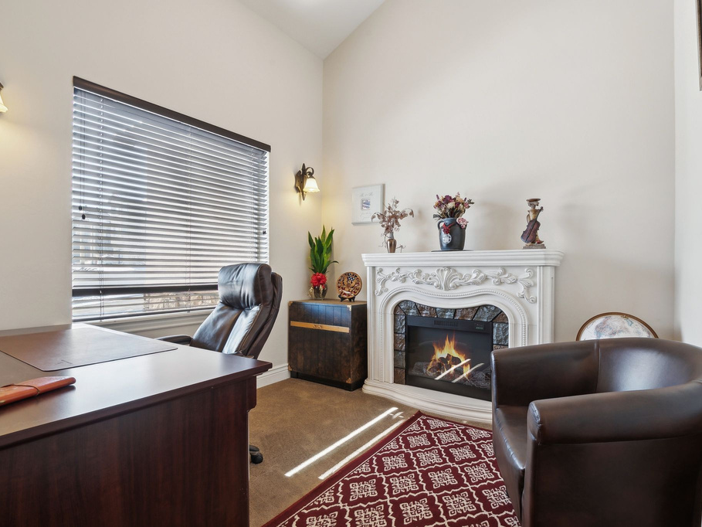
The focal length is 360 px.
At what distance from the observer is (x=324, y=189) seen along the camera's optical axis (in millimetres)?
4011

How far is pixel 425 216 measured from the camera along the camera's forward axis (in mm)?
3278

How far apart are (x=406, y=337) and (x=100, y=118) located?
105 inches

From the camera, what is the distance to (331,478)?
6.01 feet

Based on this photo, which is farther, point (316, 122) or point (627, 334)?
point (316, 122)

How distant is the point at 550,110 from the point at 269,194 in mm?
2466

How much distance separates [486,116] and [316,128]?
1.85 meters

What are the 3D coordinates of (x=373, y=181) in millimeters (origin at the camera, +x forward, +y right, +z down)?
(3619, 230, -826)

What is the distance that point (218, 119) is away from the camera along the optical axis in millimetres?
3062

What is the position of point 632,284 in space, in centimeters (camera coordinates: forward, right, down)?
(238, 192, 14)

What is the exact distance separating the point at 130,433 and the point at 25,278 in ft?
5.63

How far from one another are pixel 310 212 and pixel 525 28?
2488mm

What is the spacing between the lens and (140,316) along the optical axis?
256 centimetres

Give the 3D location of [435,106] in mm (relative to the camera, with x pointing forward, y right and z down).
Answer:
(3254, 776, -1428)

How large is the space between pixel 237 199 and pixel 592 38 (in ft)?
9.97

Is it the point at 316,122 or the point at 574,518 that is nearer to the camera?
the point at 574,518

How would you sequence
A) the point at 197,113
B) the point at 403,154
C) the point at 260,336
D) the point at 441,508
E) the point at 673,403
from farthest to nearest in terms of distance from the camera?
the point at 403,154
the point at 197,113
the point at 260,336
the point at 441,508
the point at 673,403

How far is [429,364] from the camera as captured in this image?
295 centimetres

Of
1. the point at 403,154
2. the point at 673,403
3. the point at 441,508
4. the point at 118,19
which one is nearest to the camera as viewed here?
the point at 673,403

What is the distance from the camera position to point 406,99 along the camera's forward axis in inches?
136

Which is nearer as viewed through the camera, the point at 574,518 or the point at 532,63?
the point at 574,518

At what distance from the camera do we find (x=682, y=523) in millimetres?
1008

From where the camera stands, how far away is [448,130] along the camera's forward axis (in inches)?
125
